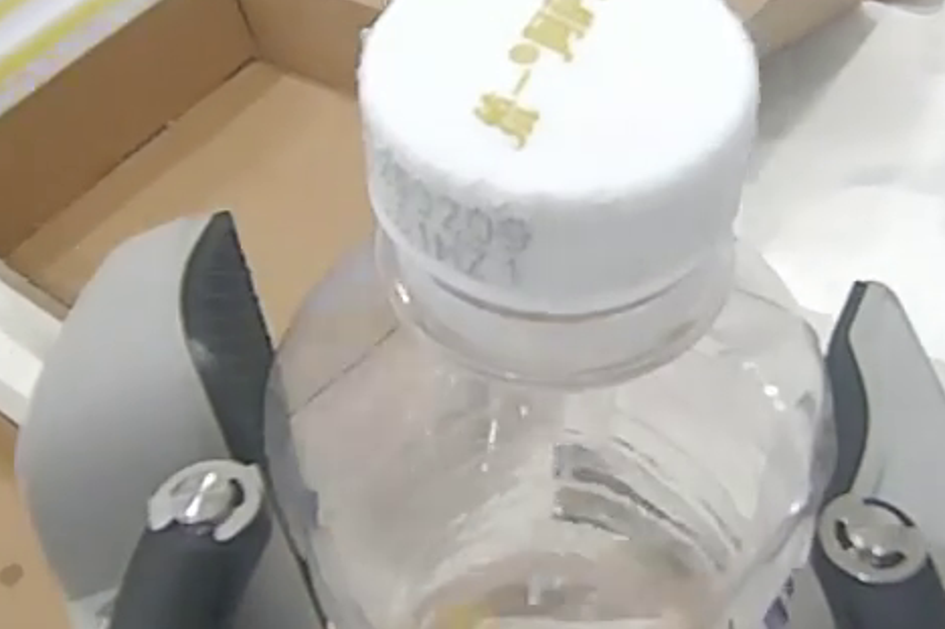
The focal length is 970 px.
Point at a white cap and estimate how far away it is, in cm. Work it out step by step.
Position in the image: (559, 104)
Edges: (365, 129), (753, 129)
Span in the image = 753 - 365 = 388 px
Actual span: about 3.1 cm
Distance = focal length * actual span / span in the image = 970 * 3.1 / 388 = 7.8 cm
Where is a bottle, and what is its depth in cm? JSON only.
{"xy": [551, 445], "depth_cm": 9.2}
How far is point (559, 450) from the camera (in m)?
0.092
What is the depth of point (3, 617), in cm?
37.4
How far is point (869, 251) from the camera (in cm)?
43.3
